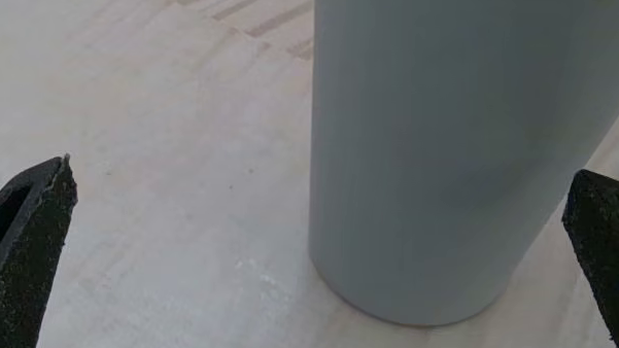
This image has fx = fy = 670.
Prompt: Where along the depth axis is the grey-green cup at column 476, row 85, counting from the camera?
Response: 14 cm.

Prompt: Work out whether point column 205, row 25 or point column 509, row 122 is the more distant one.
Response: Point column 205, row 25.

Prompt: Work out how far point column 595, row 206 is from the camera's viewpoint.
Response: 13 cm.

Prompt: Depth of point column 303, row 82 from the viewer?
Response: 28 cm.

